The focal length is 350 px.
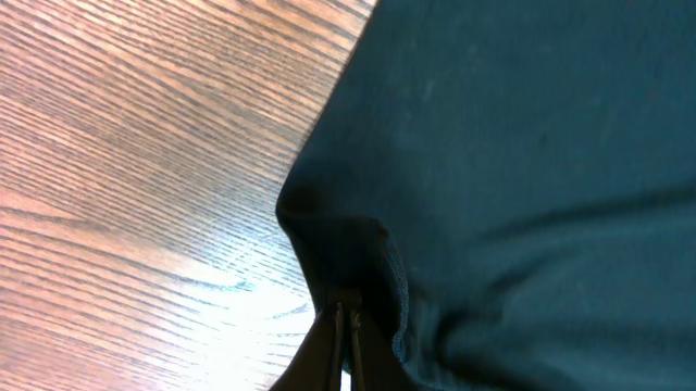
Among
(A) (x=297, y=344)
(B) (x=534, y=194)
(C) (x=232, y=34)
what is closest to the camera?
(C) (x=232, y=34)

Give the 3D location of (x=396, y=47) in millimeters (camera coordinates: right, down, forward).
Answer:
(22, -69, 162)

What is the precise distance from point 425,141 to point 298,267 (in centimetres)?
9.7

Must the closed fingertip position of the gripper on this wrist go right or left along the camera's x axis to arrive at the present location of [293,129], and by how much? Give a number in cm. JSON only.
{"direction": "left", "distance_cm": 2.7}

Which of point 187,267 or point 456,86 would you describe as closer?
point 456,86

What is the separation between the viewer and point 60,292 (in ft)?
0.66

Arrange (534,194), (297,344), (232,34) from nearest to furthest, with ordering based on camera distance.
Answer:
(232,34) → (534,194) → (297,344)

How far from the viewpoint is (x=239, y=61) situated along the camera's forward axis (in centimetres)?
16.4

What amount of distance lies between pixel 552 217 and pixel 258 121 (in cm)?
15.9

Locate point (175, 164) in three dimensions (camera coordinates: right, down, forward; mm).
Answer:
(-88, -16, 179)

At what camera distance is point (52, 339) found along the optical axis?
21.1cm

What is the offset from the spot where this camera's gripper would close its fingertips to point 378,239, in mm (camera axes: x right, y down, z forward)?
(17, -11, 92)

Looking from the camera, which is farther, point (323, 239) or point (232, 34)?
point (323, 239)

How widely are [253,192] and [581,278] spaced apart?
0.610 feet

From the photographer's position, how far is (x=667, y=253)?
192mm

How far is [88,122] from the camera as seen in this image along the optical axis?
172mm

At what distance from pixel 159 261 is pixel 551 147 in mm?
216

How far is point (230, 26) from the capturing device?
16.0cm

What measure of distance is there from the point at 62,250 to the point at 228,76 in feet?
0.45

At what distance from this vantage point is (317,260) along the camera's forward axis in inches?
7.46

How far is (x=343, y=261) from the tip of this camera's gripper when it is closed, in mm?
93

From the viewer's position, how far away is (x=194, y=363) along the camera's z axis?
21.8 cm

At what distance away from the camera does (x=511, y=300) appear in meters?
0.20

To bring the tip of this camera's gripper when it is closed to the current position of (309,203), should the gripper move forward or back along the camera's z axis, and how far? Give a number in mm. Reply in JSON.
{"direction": "forward", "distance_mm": 88}

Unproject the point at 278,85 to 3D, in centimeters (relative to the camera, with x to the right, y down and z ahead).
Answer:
(-3.3, -5.3, 16.8)

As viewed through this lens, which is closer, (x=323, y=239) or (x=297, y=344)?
(x=323, y=239)

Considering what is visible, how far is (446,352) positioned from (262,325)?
11.1cm
